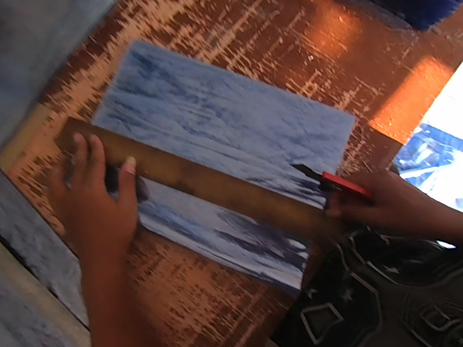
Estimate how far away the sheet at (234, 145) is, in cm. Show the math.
Edge pixels: (92, 119), (325, 200)
True size ≈ 37.0 cm
Size in pixels = √((325 − 92)² + (200 − 119)²) = 247 px
Focal length ≈ 250 px
Distance = focal length × true size ÷ size in pixels = 250 × 37.0 ÷ 247 = 37.4 cm
